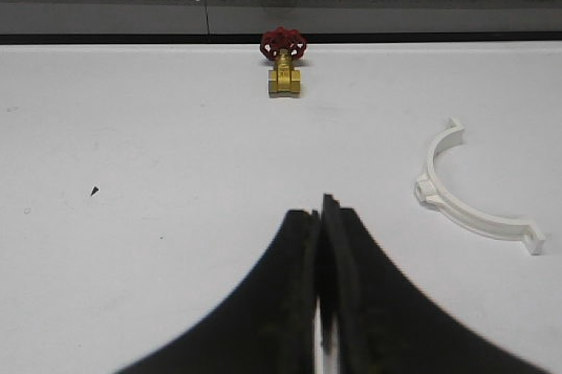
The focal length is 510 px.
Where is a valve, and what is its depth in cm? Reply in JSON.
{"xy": [283, 45], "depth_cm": 56.7}
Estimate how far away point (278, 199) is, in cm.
44.0
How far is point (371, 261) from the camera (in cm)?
9.5
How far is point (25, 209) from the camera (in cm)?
41.8
